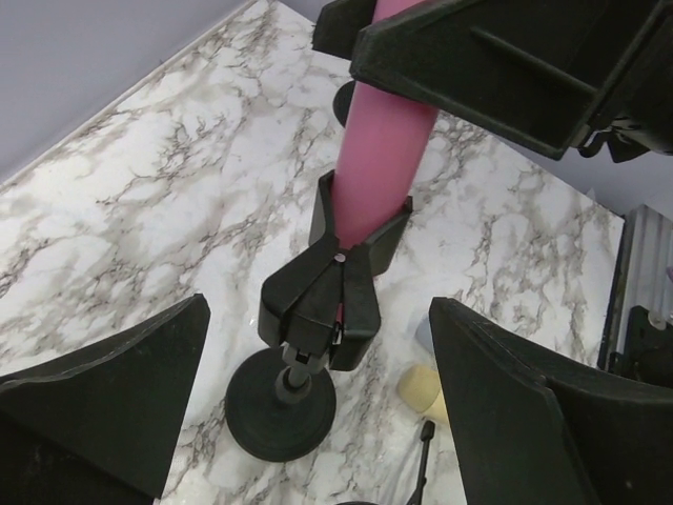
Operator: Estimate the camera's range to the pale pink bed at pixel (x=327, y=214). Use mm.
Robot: There isn't a pale pink bed in this view.
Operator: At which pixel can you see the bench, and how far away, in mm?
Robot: (x=137, y=179), 480 millimetres
